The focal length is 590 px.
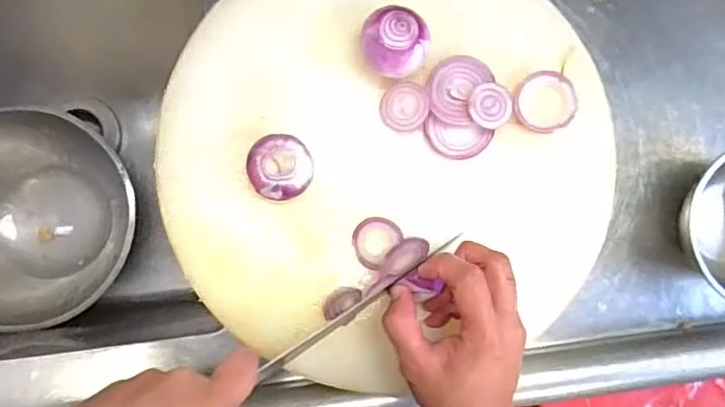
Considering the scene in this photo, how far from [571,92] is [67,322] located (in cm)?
65.2

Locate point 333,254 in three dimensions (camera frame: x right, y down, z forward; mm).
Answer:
(-23, 41, 471)

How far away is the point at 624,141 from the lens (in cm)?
56.2

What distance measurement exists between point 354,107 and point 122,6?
626mm

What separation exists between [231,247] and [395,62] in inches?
7.39

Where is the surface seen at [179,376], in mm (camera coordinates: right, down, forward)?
(-111, 106, 362)

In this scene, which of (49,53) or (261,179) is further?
(49,53)

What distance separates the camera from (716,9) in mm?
584

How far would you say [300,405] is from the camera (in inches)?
19.84

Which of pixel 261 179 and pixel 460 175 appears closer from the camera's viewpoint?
pixel 261 179

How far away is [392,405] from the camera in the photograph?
1.648 ft

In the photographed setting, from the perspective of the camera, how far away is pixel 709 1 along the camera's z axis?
0.58m

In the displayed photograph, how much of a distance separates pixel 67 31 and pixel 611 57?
30.95 inches

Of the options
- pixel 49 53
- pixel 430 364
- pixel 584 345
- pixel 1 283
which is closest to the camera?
pixel 430 364

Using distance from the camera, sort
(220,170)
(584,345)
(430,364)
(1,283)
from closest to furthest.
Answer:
1. (430,364)
2. (220,170)
3. (584,345)
4. (1,283)

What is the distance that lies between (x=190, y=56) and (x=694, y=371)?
19.81 inches

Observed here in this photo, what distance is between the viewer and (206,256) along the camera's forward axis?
0.45 metres

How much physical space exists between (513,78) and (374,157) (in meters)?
0.13

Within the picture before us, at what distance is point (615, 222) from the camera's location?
555 millimetres

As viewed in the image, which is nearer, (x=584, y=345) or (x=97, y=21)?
(x=584, y=345)

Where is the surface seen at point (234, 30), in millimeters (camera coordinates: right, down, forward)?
(-99, -135, 458)

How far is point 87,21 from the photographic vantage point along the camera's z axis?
916mm

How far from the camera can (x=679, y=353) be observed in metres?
0.52
